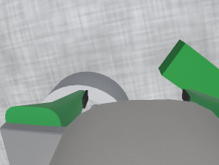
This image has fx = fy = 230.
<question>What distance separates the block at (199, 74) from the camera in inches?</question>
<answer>8.9 in.</answer>
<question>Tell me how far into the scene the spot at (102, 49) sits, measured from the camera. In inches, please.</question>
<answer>10.0 in.</answer>
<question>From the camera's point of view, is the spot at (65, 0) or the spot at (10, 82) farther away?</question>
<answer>The spot at (10, 82).</answer>
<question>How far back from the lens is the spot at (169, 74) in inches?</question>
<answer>9.0 in.</answer>
